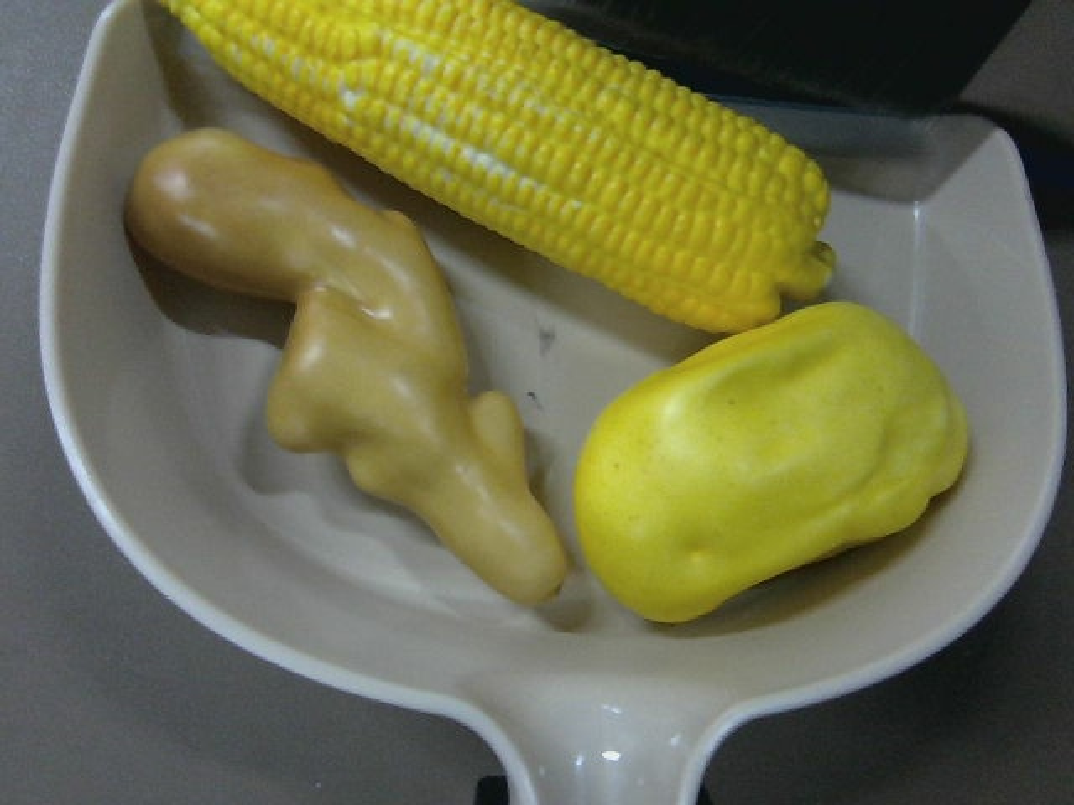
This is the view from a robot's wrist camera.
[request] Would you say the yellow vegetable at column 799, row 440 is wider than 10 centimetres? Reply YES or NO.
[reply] NO.
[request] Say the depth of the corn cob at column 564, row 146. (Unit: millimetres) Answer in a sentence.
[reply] The corn cob at column 564, row 146 has a depth from the camera of 171 millimetres.
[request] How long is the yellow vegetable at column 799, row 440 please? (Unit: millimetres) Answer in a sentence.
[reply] The maximum extent of the yellow vegetable at column 799, row 440 is roughly 89 millimetres.
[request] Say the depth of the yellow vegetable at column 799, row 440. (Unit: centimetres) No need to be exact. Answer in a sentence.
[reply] The yellow vegetable at column 799, row 440 sits 16 centimetres from the camera.
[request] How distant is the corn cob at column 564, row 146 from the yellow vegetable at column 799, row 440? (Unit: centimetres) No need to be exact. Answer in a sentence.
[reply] The segment joining the yellow vegetable at column 799, row 440 and the corn cob at column 564, row 146 has a length of 8 centimetres.
